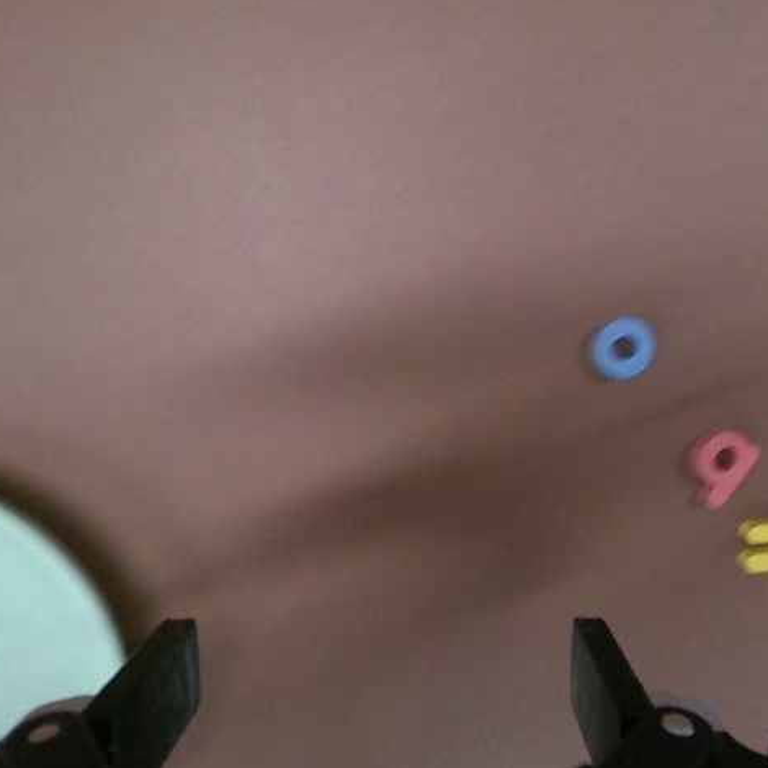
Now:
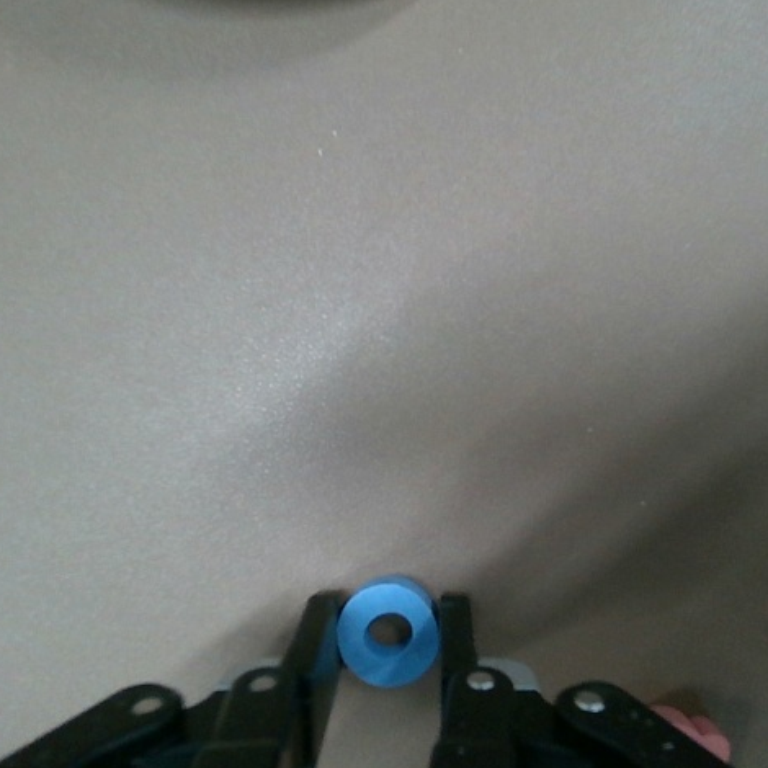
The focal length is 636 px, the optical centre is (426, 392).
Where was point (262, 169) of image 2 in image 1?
[633, 39]
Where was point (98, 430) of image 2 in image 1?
[481, 169]
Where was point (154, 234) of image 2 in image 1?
[555, 56]
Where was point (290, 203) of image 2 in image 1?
[641, 68]
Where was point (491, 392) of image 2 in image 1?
[708, 226]
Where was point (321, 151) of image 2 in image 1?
[670, 41]
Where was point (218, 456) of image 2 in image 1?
[546, 210]
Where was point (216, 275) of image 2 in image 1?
[583, 97]
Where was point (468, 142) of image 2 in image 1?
[753, 70]
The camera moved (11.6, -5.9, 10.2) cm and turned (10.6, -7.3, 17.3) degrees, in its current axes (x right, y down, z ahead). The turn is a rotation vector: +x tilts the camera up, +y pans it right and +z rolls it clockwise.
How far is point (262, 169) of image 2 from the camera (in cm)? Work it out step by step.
In image 1: (633, 39)
Lens distortion: small
With the camera's turn undone = (633, 39) rotated by (-10.6, 7.3, -17.3) degrees = (609, 115)
Shift in x = 609 − 262 = 347 px
Pixels from centre = 609 − 426 = 183 px
Depth = (focal length × move right − pixels from centre × move ahead) / shift = (636 × 11.6 − 183 × 10.2) / 347 = (7377.6 − 1866.6) / 347 = 5511 / 347 = 15.9 cm
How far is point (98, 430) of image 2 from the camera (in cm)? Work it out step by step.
In image 1: (481, 169)
Lens distortion: small
With the camera's turn undone = (481, 169) rotated by (-10.6, 7.3, -17.3) degrees = (509, 273)
Shift in x = 509 − 98 = 411 px
Pixels from centre = 509 − 426 = 83 px
Depth = (focal length × move right − pixels from centre × move ahead) / shift = (636 × 11.6 − 83 × 10.2) / 411 = (7377.6 − 846.6) / 411 = 6531 / 411 = 15.9 cm
